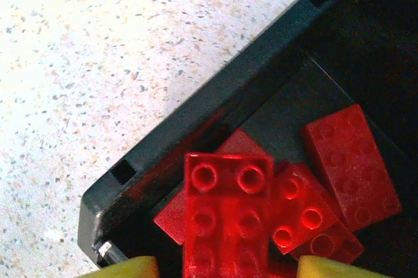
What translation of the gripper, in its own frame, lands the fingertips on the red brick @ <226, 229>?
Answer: Relative to the jaws and in their own frame, the red brick @ <226, 229> is 0 mm left, 7 mm up and 13 mm forward.
